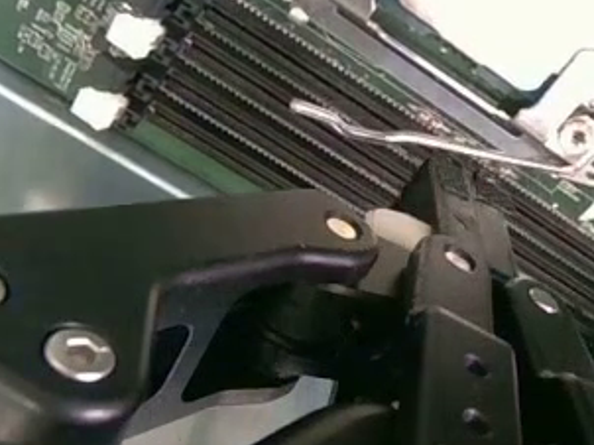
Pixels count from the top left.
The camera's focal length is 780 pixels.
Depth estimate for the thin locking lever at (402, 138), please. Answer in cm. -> Depth: 18.7 cm.
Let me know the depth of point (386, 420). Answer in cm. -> I'd say 8.5 cm.
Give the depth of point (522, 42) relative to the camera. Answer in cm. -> Estimated at 16.3 cm.
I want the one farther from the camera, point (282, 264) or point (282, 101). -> Farther: point (282, 101)
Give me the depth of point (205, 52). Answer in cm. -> About 18.2 cm.
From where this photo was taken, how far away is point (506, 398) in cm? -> That's 8.6 cm.
